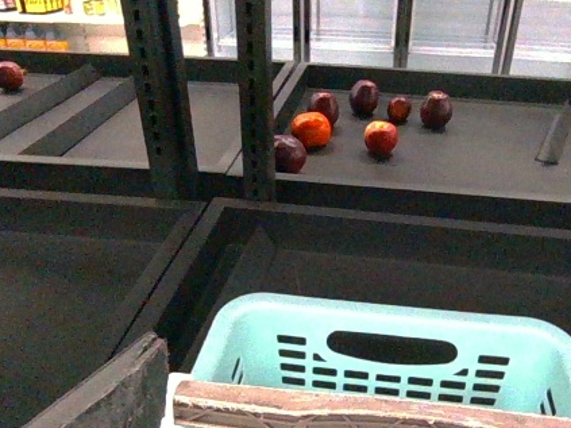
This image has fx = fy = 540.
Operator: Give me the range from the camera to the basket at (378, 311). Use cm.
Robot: 44 cm
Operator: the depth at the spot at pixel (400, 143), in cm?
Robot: 128 cm
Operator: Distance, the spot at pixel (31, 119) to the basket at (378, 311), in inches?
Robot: 52 in
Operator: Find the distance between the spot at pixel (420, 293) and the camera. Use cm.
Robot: 76 cm
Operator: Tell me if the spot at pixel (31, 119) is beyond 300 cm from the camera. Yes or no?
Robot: No
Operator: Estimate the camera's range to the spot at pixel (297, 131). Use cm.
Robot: 125 cm
